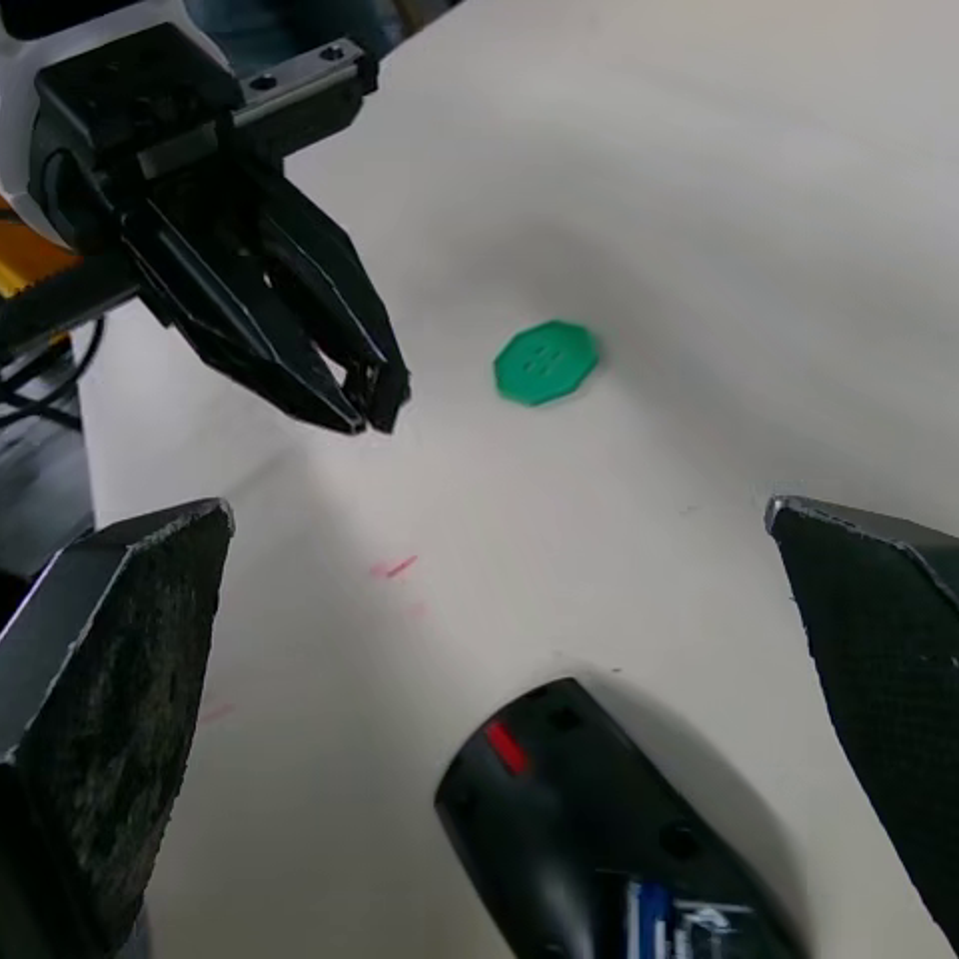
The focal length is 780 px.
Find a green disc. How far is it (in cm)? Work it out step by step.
Pixel: (550, 358)
Opposite edges: (495, 381), (597, 344)
Size in pixels = sqrt((597 - 495)**2 + (381 - 344)**2) = 109 px
Actual size ~ 4.6 cm
Depth = focal length * actual size / size in pixels = 780 * 4.6 / 109 = 32.9 cm
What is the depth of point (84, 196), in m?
0.18
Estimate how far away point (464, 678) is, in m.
0.26
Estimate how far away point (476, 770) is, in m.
0.22
